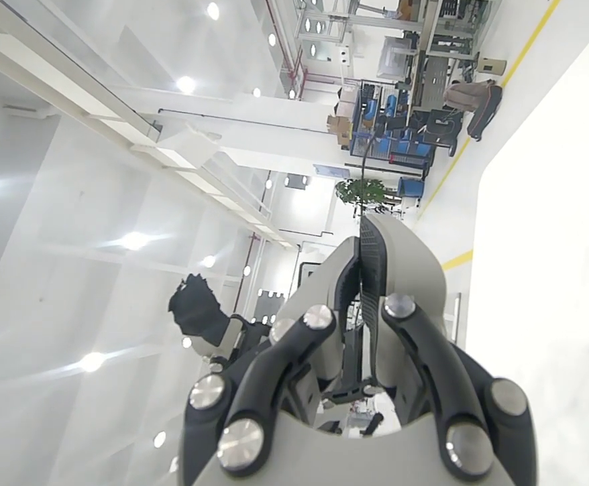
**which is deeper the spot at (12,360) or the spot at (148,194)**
spot at (148,194)

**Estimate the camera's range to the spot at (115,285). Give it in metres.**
5.69

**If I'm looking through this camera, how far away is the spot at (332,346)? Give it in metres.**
0.08

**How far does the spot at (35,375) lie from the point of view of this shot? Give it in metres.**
4.80

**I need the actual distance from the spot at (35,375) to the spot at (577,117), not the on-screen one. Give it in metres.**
6.07

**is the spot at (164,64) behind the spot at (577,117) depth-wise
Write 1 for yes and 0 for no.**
1

